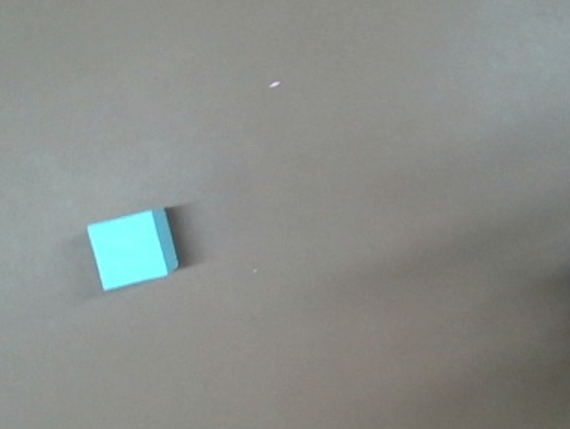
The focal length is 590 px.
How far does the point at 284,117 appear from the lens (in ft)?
1.89

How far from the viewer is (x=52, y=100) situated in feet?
1.89

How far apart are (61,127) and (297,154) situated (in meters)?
0.23

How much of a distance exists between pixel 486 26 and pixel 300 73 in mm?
186

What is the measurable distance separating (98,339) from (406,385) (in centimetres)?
31.7

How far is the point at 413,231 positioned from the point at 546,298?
0.512ft

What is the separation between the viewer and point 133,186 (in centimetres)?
57.9

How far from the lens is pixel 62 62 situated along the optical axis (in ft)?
1.89

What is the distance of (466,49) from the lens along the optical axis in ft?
1.89

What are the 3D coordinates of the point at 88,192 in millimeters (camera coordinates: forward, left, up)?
(579, 190, 20)

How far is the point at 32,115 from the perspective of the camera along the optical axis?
576 mm

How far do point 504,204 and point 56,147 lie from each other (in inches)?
17.44

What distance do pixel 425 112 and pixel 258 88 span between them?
16.4 cm

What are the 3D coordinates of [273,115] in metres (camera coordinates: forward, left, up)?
(0.577, 0.010, 0.094)

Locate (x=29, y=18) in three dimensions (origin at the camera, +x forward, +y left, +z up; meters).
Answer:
(0.574, 0.239, 0.182)

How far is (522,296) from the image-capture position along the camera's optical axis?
585mm

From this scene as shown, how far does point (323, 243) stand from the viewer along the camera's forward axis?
582mm

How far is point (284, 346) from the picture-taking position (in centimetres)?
58.6
